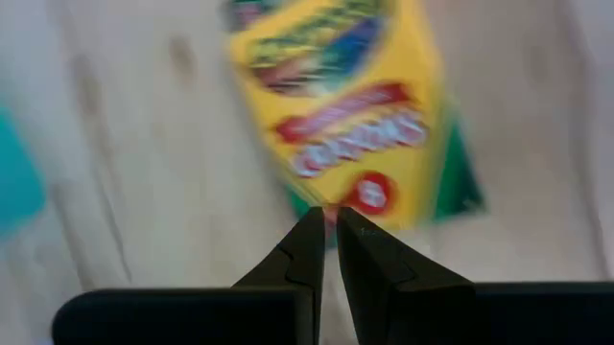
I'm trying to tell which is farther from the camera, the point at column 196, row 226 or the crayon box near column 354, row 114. The point at column 196, row 226 lies farther out.
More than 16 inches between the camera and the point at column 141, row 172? No.
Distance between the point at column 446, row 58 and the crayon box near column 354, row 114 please Around 3.8 centimetres, point to point.
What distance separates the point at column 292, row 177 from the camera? About 13.5 centimetres from the camera.
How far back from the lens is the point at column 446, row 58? It's 11.2 centimetres away.
